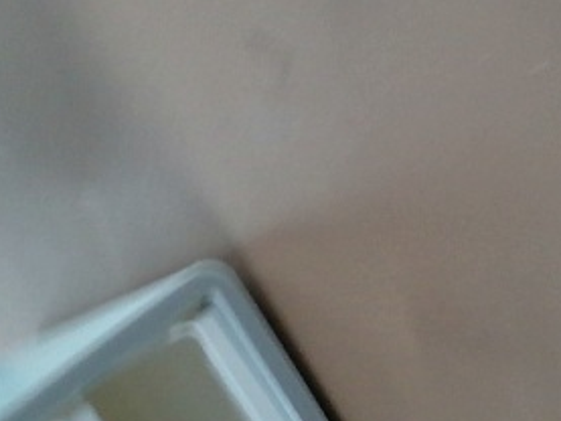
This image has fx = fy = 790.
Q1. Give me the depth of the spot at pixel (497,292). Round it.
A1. Approx. 24 centimetres.

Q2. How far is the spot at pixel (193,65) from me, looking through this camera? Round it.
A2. Approx. 30 centimetres.

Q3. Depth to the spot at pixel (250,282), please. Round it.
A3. Approx. 35 centimetres.

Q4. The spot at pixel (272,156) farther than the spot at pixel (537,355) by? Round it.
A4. Approx. 5 centimetres.

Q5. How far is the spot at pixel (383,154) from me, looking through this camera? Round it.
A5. Approx. 25 centimetres.

